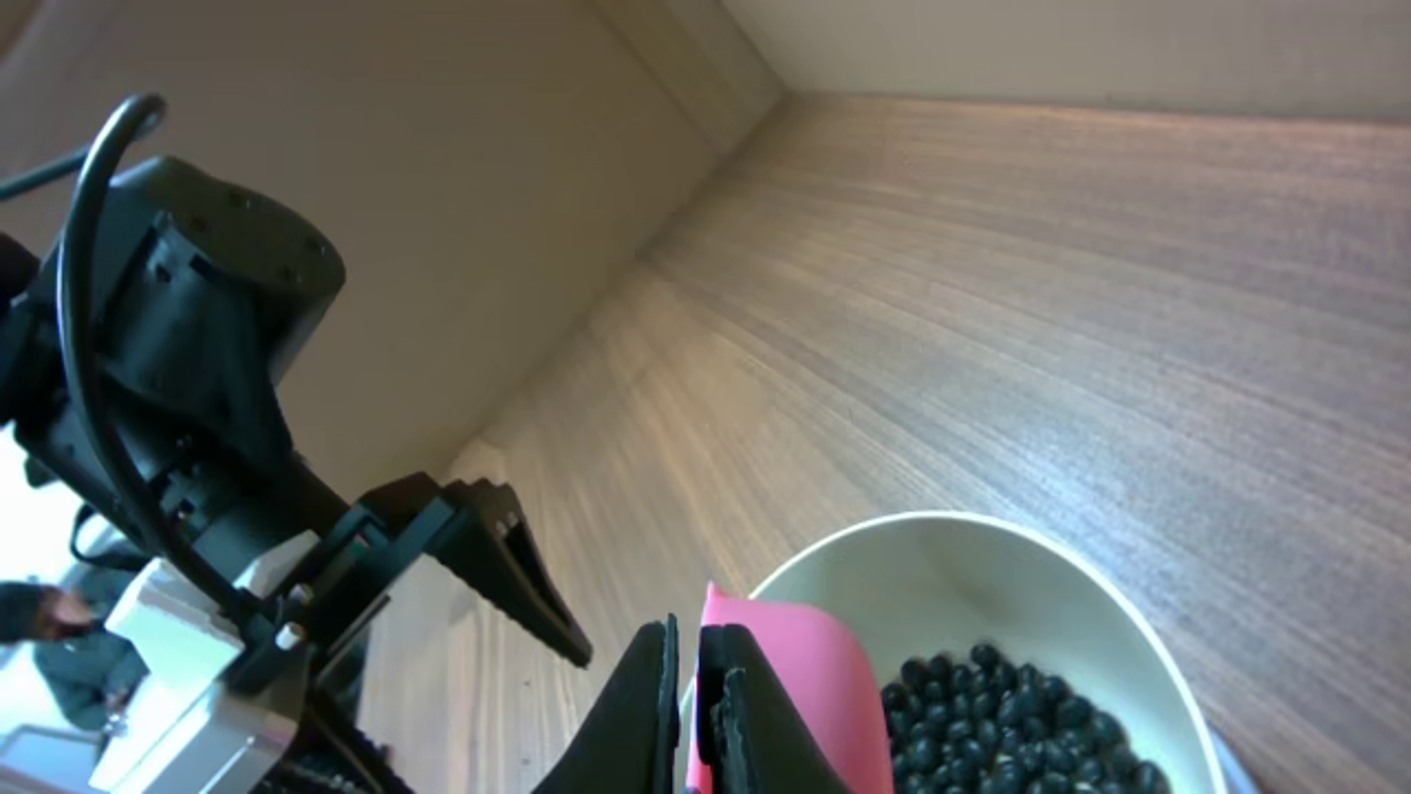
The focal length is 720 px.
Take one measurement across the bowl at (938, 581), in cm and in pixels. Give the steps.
Physical span ≈ 12.4 cm
Edge pixels: (806, 551), (1189, 692)
Span in pixels = √((1189 - 806)² + (692 - 551)²) = 408 px
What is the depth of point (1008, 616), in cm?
23.9
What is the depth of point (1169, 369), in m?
0.315
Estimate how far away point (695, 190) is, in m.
0.863
